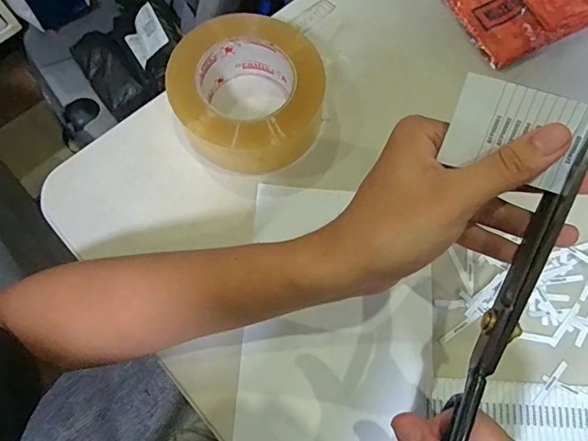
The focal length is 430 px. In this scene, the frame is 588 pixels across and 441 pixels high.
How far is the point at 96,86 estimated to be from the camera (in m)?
1.074

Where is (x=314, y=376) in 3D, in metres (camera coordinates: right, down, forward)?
(0.017, 0.121, 0.330)

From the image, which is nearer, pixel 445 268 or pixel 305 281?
pixel 305 281

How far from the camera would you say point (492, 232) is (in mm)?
244

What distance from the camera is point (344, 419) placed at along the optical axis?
32.2 centimetres

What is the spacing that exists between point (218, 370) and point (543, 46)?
0.425 metres

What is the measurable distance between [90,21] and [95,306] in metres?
1.010

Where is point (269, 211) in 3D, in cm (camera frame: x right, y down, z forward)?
(-2.0, -0.7, 37.1)

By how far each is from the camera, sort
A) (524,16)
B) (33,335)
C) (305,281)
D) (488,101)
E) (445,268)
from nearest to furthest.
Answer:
1. (488,101)
2. (305,281)
3. (33,335)
4. (445,268)
5. (524,16)

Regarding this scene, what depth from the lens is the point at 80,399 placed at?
3.288 ft

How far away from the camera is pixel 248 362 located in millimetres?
336

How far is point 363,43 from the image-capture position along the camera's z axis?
43.0 centimetres

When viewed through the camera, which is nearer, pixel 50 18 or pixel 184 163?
pixel 184 163

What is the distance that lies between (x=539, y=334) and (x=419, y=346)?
0.330 feet

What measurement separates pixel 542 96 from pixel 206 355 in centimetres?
28.5

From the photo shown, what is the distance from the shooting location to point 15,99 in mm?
1267

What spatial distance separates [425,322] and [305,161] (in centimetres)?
17.4

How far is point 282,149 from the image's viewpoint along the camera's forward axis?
0.381m

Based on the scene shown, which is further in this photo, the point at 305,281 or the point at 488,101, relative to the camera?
the point at 305,281

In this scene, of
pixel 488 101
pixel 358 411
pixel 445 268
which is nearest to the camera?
pixel 488 101

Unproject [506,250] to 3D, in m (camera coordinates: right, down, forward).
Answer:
(0.122, 0.018, 0.241)

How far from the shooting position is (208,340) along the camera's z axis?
0.345 m

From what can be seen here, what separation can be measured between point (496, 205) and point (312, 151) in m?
0.190
